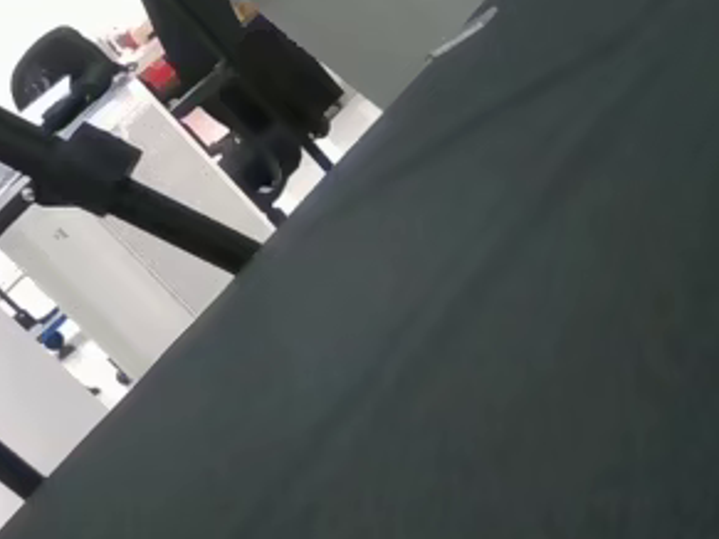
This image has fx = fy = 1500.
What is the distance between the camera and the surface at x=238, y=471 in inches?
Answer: 16.7
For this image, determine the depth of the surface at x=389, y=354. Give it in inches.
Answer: 16.2
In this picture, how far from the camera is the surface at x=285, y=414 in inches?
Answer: 17.2
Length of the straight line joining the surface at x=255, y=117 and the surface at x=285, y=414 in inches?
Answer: 133.0
